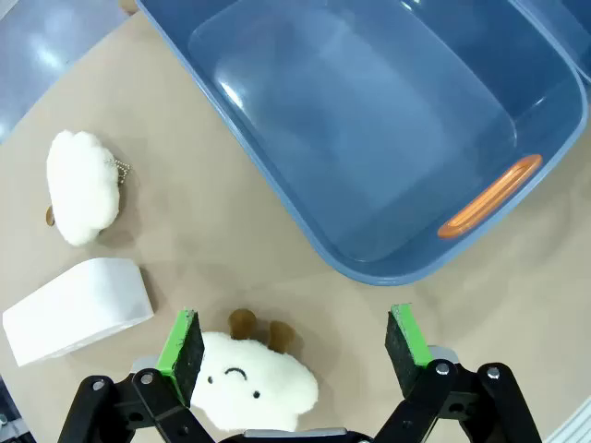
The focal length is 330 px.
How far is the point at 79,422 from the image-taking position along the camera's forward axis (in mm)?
73

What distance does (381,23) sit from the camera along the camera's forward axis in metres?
0.26

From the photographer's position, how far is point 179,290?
255 mm

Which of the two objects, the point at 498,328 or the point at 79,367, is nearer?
the point at 498,328

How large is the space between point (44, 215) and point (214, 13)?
267mm

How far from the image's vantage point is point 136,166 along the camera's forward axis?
27.3cm

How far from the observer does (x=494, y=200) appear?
163 millimetres

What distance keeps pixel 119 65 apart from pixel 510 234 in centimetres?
40.6

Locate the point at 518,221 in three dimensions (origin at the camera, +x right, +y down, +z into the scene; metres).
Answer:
(0.181, -0.004, 0.230)

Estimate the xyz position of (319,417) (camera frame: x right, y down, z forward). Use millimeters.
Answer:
(19, 149, 230)

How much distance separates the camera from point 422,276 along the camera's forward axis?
0.14 metres

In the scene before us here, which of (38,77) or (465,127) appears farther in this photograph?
(38,77)

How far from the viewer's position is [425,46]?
25.5 cm

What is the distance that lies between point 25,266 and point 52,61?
185.1 cm

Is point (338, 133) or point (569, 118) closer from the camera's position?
point (569, 118)

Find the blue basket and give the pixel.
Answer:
(388,272)

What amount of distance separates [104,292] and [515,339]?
310mm

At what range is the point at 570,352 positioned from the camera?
208 mm
